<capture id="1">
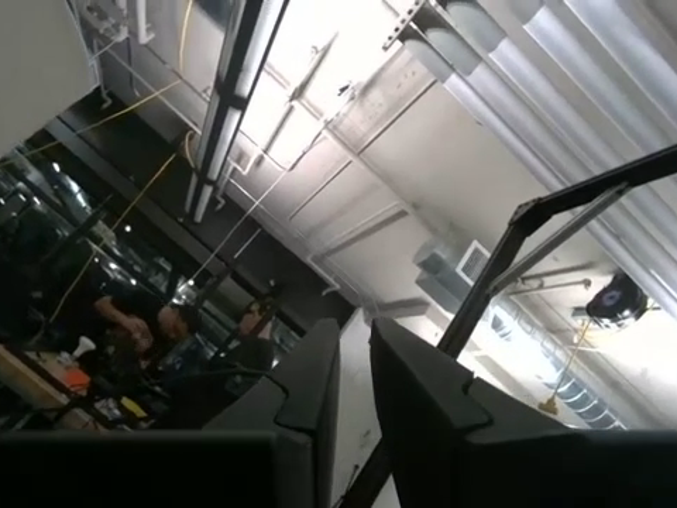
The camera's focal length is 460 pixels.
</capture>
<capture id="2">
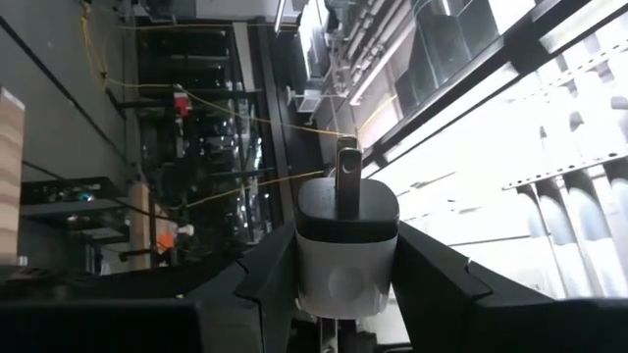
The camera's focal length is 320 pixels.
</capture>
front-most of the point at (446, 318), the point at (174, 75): point at (446, 318)
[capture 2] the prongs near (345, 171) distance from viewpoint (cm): 9
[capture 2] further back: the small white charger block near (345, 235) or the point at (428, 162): point at (428, 162)
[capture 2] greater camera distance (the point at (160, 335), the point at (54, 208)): point at (54, 208)
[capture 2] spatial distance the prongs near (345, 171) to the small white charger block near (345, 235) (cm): 2
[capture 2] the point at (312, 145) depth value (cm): 510
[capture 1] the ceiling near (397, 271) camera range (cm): 382
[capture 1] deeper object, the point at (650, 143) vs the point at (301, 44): point at (301, 44)
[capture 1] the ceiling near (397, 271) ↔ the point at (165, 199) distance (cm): 253
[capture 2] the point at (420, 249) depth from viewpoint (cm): 8
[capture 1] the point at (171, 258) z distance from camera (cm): 458
